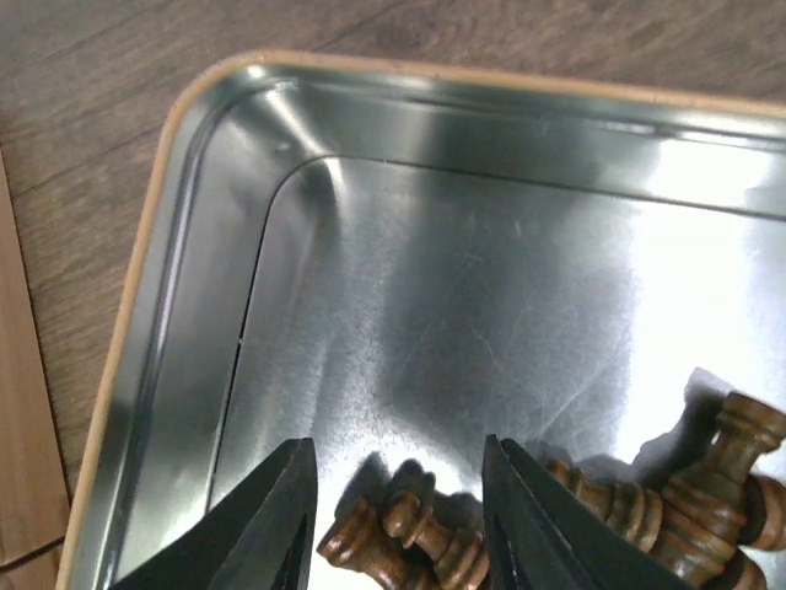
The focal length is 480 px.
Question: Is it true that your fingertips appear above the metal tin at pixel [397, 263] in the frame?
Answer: no

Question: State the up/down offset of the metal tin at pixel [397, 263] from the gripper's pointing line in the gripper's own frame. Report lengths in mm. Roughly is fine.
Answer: up by 22

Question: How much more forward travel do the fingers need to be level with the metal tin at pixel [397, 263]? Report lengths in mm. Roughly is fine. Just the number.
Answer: 55

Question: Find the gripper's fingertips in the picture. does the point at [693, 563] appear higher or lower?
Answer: lower

